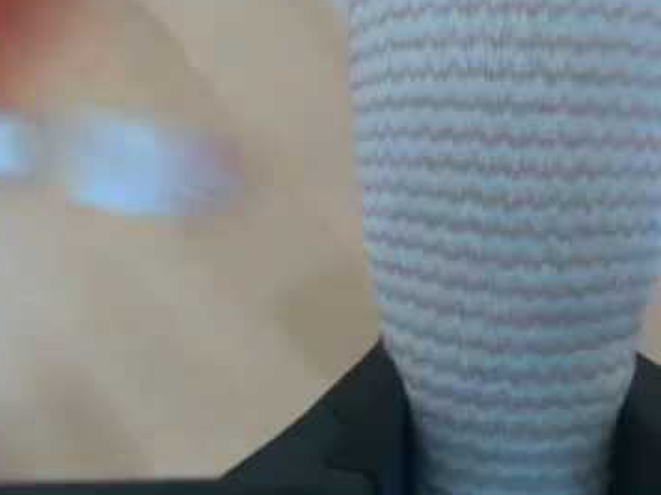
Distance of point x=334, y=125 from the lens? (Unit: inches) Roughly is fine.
It's roughly 10 inches from the lens.
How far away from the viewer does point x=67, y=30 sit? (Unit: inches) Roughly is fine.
Point x=67, y=30 sits about 12 inches away.
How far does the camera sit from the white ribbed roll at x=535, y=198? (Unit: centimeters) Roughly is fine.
6 centimeters or so.
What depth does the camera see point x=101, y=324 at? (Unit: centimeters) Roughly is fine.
Close to 30 centimeters.
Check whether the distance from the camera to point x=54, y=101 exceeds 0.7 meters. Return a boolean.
False
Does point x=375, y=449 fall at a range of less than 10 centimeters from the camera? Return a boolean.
True
